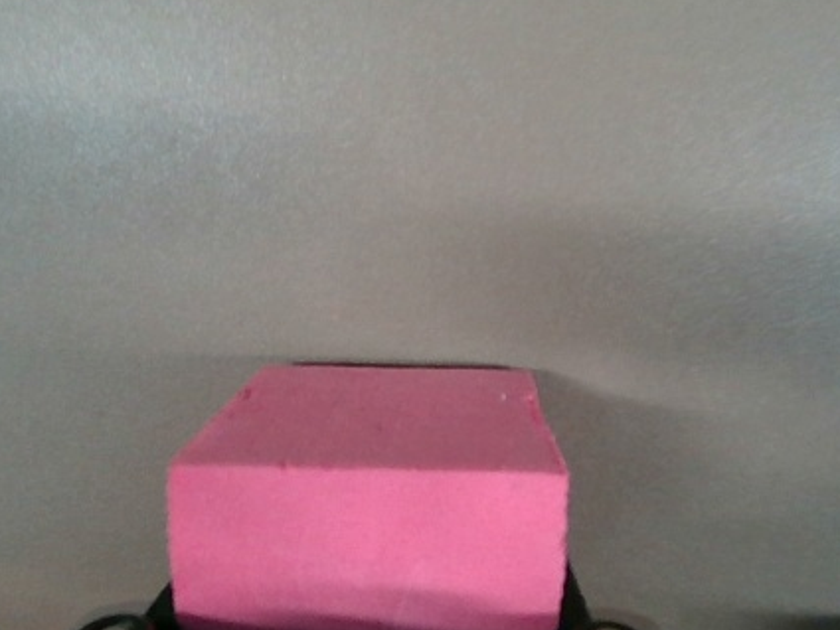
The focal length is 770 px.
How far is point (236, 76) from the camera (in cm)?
17.0
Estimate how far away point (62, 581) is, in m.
0.19
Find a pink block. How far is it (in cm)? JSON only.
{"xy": [370, 516], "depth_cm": 11.4}
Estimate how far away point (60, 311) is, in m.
0.18
